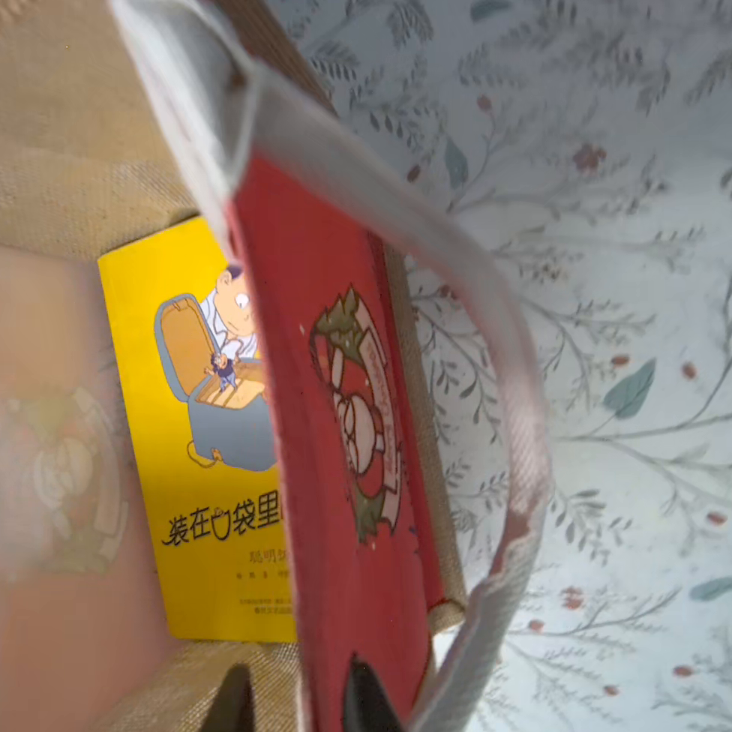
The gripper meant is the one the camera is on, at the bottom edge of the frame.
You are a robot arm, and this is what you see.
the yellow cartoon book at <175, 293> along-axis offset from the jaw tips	0.20 metres.
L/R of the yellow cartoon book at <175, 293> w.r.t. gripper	Left.
